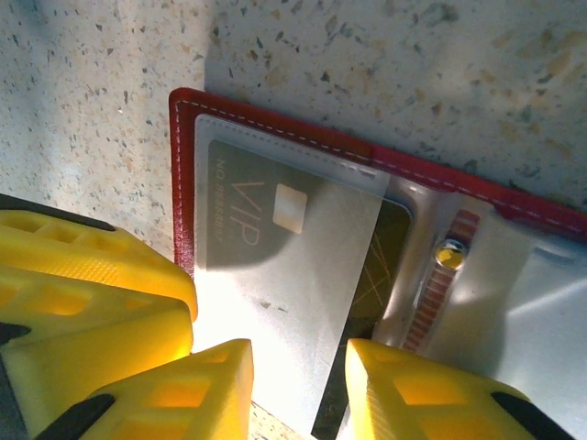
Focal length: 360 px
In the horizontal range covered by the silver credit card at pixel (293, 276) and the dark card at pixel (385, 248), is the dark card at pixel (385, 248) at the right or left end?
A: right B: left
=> A
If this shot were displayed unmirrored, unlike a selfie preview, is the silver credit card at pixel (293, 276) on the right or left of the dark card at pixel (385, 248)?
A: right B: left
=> B
